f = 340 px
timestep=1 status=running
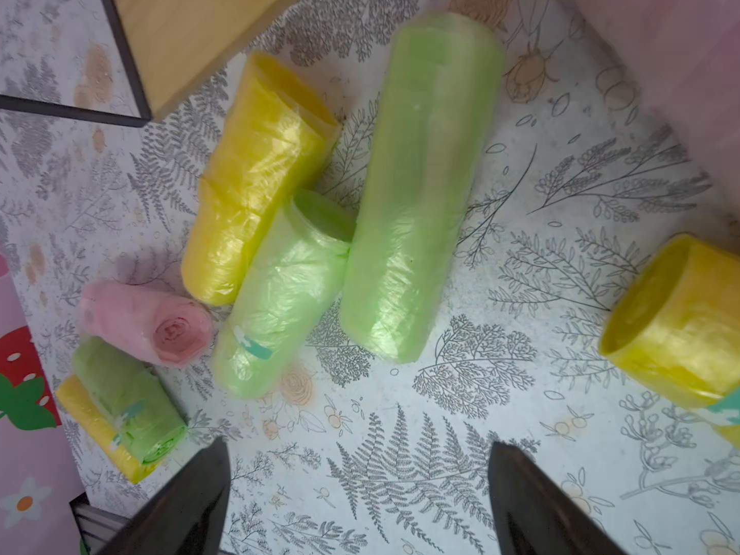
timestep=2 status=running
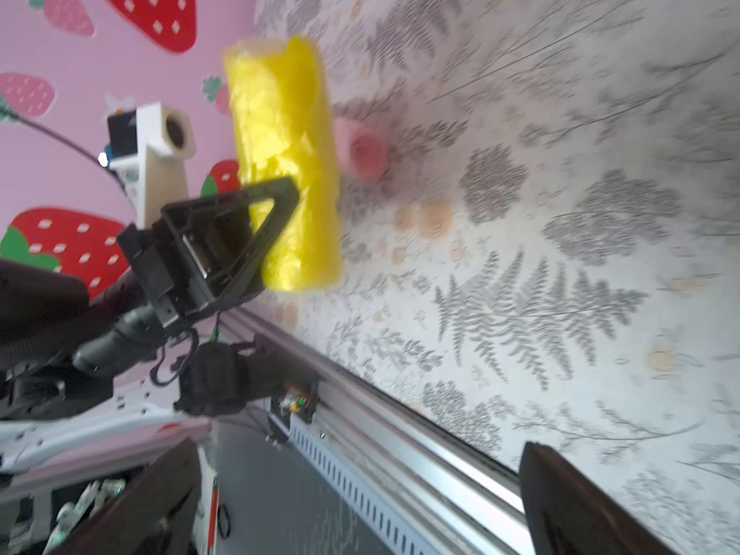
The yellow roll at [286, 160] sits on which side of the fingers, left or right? With the gripper as reference, the yellow roll at [286, 160] sits to the left.
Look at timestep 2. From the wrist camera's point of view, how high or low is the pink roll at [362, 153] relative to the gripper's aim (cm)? In the wrist camera image, the vertical offset of the pink roll at [362, 153] from the gripper's pointing line is 3.2 cm up.
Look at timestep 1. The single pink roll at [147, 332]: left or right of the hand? Relative to my fingers, the single pink roll at [147, 332] is on my left.
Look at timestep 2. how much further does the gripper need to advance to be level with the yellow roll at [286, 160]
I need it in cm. The axial distance from the jaws to the yellow roll at [286, 160] is 14.0 cm.
